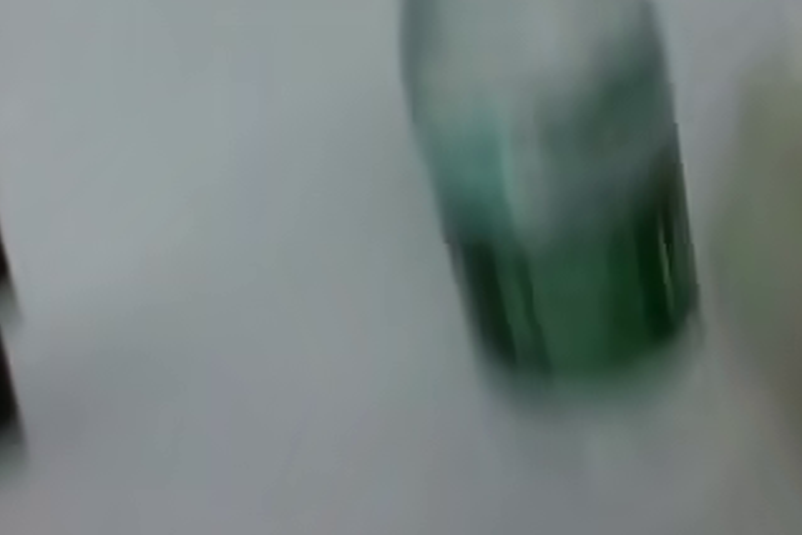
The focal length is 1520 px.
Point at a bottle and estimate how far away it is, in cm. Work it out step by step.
Pixel: (551, 119)
Endpoints: (400, 58), (654, 8)
Size in pixels = √((654 - 400)² + (58 - 8)²) = 259 px
Actual size ≈ 5.6 cm
Depth = focal length · actual size / size in pixels = 1520 · 5.6 / 259 = 32.9 cm
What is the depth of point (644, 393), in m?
0.367
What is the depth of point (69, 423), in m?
0.443
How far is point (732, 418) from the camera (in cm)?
39.0
